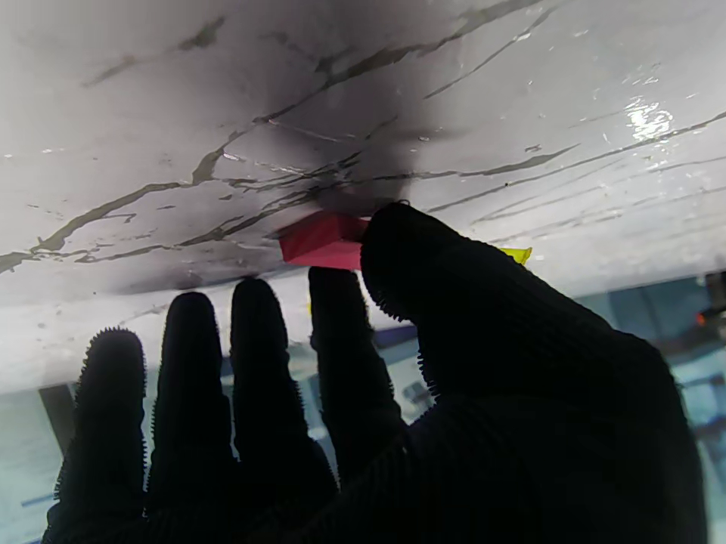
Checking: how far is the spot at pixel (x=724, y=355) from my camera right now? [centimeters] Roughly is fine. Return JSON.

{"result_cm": 99}

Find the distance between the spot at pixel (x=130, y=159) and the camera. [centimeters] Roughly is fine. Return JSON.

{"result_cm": 6}

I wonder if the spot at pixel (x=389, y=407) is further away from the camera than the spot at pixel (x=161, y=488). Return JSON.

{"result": true}

